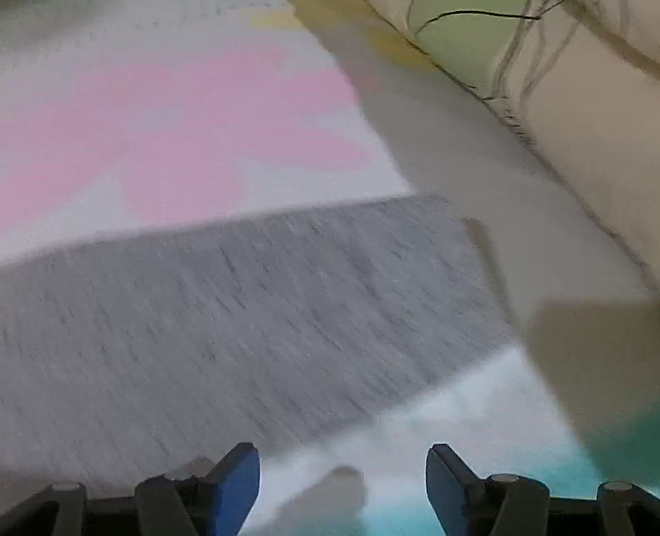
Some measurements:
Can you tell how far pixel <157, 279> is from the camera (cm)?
23 cm
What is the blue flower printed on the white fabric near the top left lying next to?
The large flower at the top left is pink, not blue, and it lies next to the grey cloth.
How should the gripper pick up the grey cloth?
Pinch an edge gently and lift slowly.
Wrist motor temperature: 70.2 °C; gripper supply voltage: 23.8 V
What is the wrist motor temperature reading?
70.2 °C
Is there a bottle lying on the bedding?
No, there is no bottle in view.
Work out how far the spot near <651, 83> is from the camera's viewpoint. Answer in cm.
21 cm
